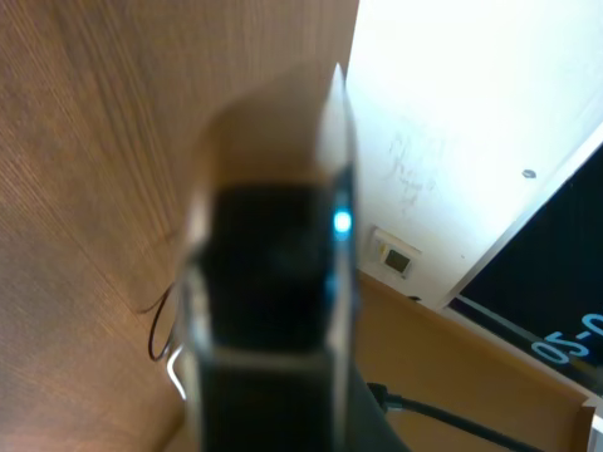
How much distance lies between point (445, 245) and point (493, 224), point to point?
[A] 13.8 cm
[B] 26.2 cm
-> A
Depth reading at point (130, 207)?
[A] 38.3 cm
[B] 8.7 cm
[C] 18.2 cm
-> A
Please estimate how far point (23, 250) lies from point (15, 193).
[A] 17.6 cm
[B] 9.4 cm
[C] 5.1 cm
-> C
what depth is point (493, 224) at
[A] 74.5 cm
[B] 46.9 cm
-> A
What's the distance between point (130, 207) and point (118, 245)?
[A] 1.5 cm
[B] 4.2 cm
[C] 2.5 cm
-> B
